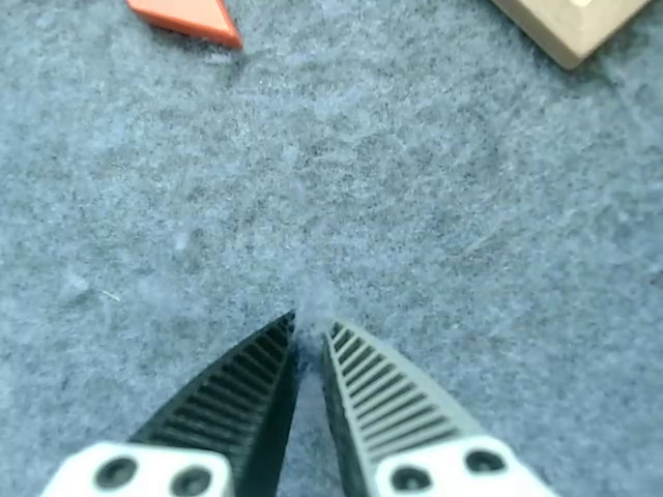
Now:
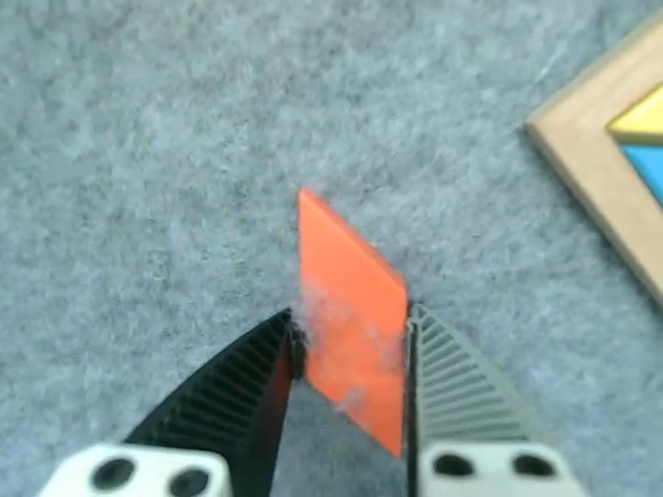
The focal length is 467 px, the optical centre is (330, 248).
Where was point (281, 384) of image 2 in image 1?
on the gripper
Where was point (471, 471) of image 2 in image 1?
on the gripper
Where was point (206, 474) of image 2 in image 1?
on the gripper
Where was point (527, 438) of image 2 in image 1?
on the gripper
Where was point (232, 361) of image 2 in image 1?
on the gripper
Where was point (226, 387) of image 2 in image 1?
on the gripper
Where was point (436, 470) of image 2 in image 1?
on the gripper
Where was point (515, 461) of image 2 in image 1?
on the gripper
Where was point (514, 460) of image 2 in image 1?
on the gripper
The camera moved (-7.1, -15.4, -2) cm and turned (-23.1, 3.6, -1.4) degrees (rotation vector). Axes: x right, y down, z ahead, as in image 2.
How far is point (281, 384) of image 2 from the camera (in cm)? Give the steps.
In image 1: it moves with the camera, so can't triangulate
Estimated depth ≈ 11.1 cm
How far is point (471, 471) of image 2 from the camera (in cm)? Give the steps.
In image 1: it moves with the camera, so can't triangulate
Estimated depth ≈ 7.2 cm
